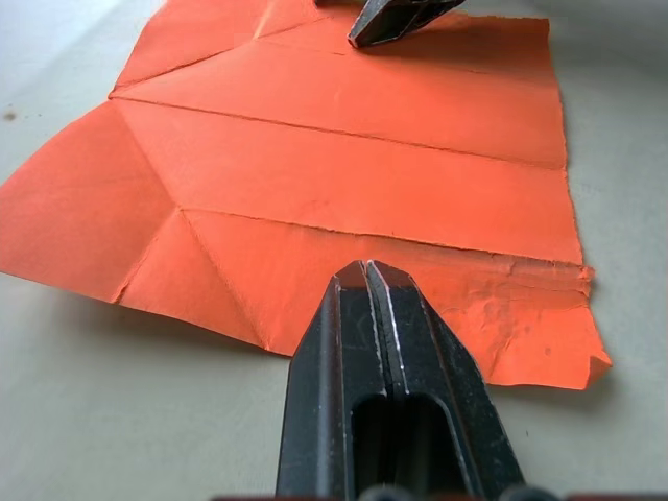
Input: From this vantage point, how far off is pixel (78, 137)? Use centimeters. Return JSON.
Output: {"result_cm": 11.4}
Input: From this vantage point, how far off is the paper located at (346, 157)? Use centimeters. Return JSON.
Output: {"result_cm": 12.3}
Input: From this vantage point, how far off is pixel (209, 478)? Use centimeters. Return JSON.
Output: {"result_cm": 7.9}
